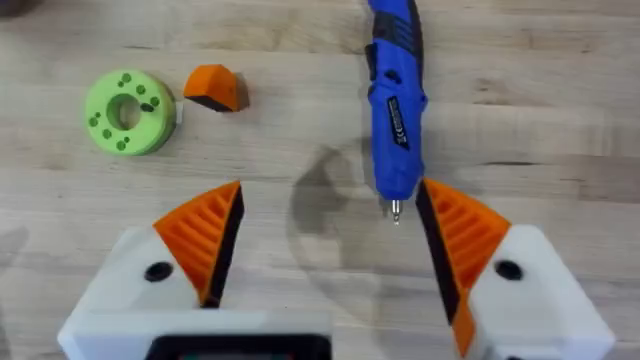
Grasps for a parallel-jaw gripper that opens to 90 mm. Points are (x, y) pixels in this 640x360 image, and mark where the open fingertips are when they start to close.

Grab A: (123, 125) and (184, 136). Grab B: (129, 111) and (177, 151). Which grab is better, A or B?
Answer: B

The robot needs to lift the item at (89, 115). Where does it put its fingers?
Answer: [[134, 112], [145, 64]]

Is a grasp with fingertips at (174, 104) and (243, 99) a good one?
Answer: Yes

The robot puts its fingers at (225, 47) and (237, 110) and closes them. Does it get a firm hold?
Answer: No

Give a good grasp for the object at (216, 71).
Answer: [[173, 78], [243, 95]]

